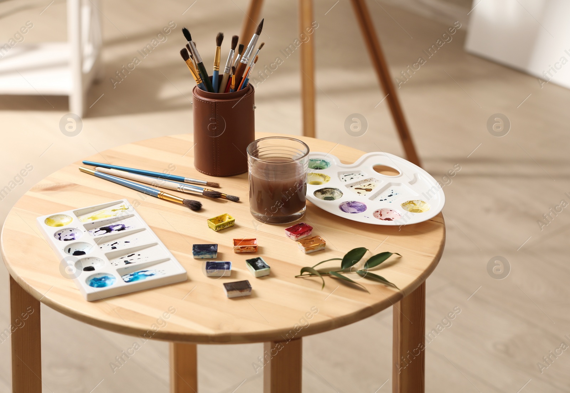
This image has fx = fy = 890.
Which of the paintbrush at (x=168, y=183) and the leafy twig is at the front, depth-wise? -> I'd say the leafy twig.
From the surface at (x=159, y=280), how far is the kidney-shaped palette at (x=374, y=189)? -> 12.3 in
Give the depth of the rectangular palette tray at (x=109, y=250) relative to the camera. -> 38.0 in, roughly.
What's the range from the camera to the glass cup? -> Around 39.8 in.
How much distance separates the camera from the kidney-shaped palette at (x=374, y=189)? -> Around 43.3 in.
What is the distance between the camera and the brown leather pencil holder? -> The depth is 43.3 in.
Is the surface at (x=391, y=189) or the surface at (x=159, y=280) the nearer one? -> That's the surface at (x=159, y=280).
distance camera the surface at (x=252, y=232) -> Depth: 40.4 in.
